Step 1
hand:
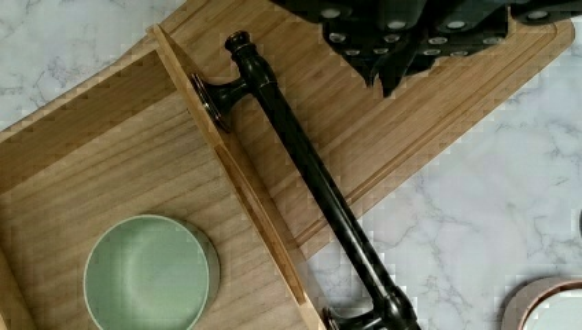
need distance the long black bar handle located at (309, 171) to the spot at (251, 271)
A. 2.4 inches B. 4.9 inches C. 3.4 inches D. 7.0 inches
B.
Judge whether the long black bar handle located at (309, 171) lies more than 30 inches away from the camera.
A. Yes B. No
B.
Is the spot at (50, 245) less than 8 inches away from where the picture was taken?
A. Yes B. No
B.
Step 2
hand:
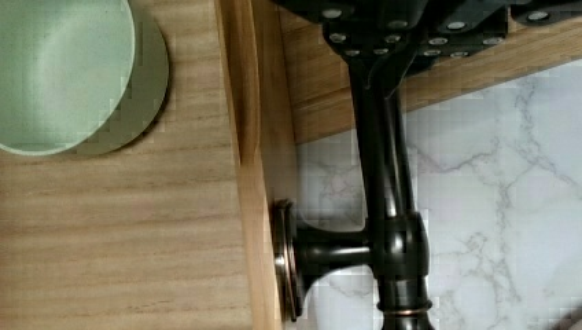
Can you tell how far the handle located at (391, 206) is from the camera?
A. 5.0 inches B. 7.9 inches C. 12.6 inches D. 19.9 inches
B.
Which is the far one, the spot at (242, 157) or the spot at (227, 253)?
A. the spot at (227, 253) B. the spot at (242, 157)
A.
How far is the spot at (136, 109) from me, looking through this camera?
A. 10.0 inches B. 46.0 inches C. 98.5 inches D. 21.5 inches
A.
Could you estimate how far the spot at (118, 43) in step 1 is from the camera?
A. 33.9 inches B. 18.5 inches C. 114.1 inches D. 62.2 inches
B.
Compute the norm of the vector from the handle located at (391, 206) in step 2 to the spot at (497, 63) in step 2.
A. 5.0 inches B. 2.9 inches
A.
